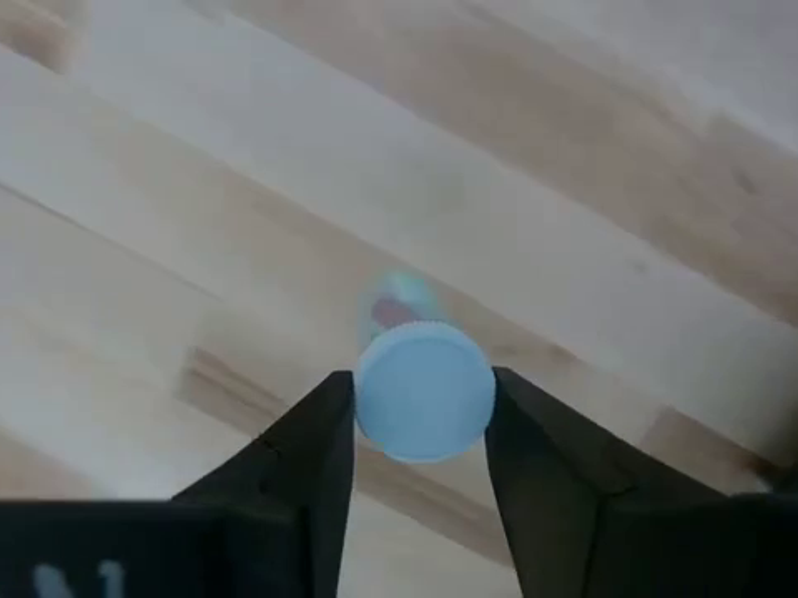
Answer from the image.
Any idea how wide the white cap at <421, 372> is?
About 2.5 cm.
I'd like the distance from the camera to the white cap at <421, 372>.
About 9.8 cm.
